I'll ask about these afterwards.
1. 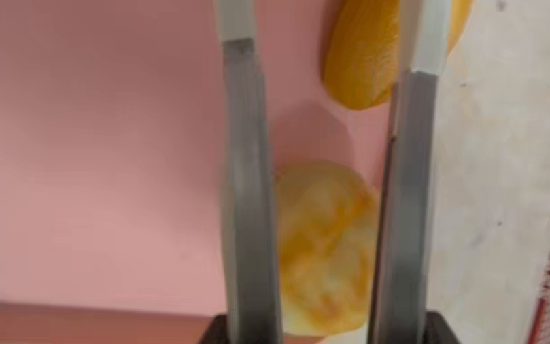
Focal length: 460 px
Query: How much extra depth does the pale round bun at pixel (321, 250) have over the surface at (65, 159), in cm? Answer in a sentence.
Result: The range offset of the pale round bun at pixel (321, 250) beyond the surface at (65, 159) is 3.7 centimeters.
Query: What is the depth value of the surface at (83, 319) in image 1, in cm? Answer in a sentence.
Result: The camera depth at the surface at (83, 319) in image 1 is 18.6 centimeters.
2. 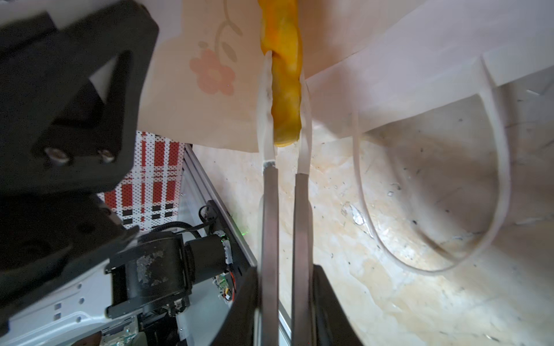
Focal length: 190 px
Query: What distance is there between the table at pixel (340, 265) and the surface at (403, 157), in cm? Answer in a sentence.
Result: The straight-line distance between the table at pixel (340, 265) and the surface at (403, 157) is 10.3 centimeters.
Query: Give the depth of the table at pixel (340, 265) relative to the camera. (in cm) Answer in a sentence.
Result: The z-distance from the camera to the table at pixel (340, 265) is 17.6 centimeters.
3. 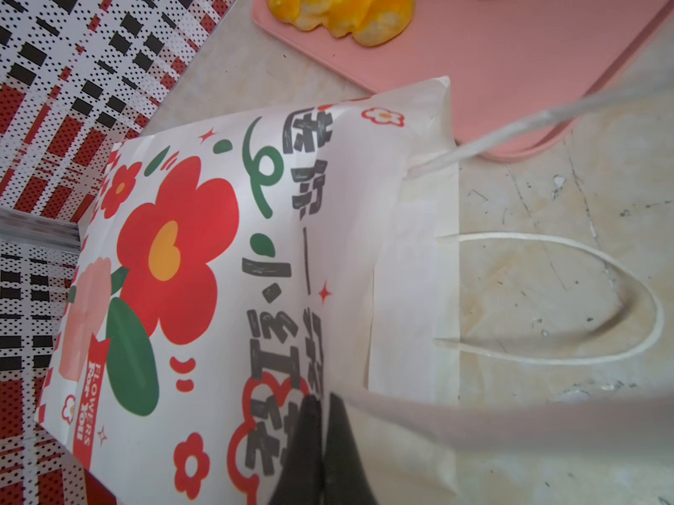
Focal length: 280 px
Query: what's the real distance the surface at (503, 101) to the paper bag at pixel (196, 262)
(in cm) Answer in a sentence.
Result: The 3D distance between the surface at (503, 101) and the paper bag at pixel (196, 262) comes to 22.4 centimeters.
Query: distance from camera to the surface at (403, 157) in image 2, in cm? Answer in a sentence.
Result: The surface at (403, 157) in image 2 has a depth from the camera of 13.4 centimeters.
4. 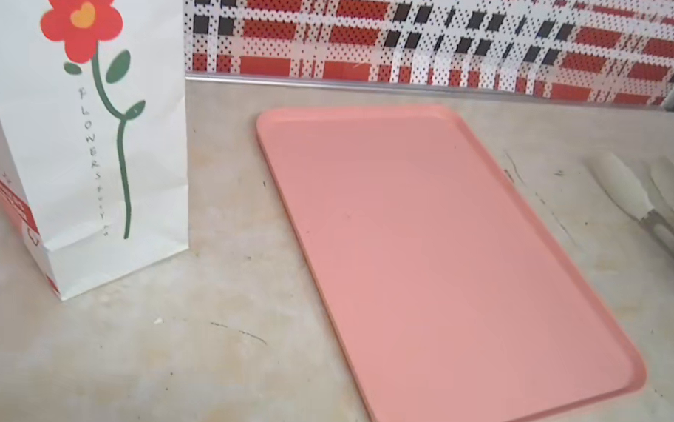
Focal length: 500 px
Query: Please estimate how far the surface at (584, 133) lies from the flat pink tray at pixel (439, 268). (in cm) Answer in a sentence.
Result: Going straight from the surface at (584, 133) to the flat pink tray at pixel (439, 268) covers 37.6 centimeters.
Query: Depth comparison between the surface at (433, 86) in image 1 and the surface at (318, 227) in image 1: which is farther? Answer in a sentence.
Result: Between the surface at (433, 86) in image 1 and the surface at (318, 227) in image 1, the more distant from the lens is the surface at (318, 227) in image 1.
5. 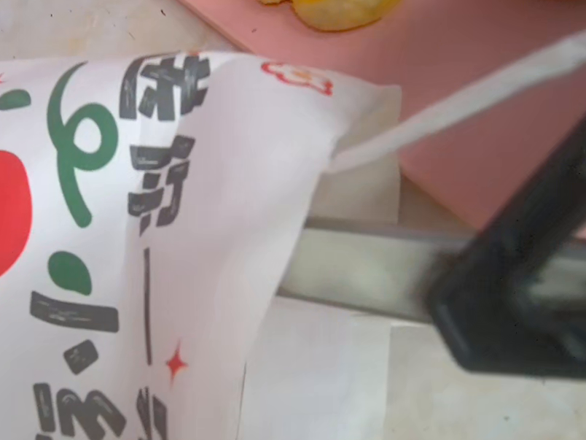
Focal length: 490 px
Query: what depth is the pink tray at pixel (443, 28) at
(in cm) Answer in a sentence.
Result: Relative to the camera, the pink tray at pixel (443, 28) sits at a depth of 28.6 centimeters.
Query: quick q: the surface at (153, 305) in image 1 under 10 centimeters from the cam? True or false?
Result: false
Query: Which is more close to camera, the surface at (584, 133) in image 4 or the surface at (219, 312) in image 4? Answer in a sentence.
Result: When the surface at (584, 133) in image 4 and the surface at (219, 312) in image 4 are compared by distance to the camera, the closer is the surface at (219, 312) in image 4.
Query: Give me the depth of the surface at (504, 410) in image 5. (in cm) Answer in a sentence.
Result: The surface at (504, 410) in image 5 sits 20.7 centimeters from the camera.
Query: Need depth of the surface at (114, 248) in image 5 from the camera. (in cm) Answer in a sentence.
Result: Along the camera's viewing axis, the surface at (114, 248) in image 5 is 12.3 centimeters out.
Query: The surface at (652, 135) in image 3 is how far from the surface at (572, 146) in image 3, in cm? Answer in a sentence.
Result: Between the surface at (572, 146) in image 3 and the surface at (652, 135) in image 3, the distance is 3.5 centimeters.
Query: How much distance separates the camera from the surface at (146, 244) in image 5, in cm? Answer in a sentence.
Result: The surface at (146, 244) in image 5 lies at roughly 11.8 centimeters from the camera.
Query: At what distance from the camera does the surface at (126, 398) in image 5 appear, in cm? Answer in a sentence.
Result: Looking through the camera, the surface at (126, 398) in image 5 is about 10.6 centimeters away.
